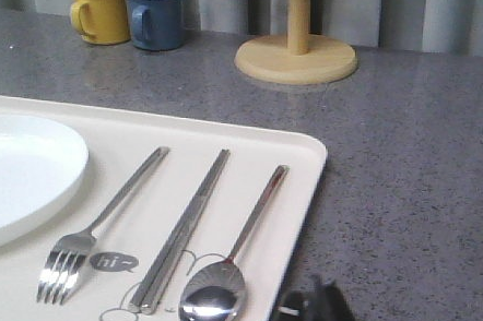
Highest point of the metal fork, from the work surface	1.7 centimetres
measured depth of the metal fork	33.0 centimetres
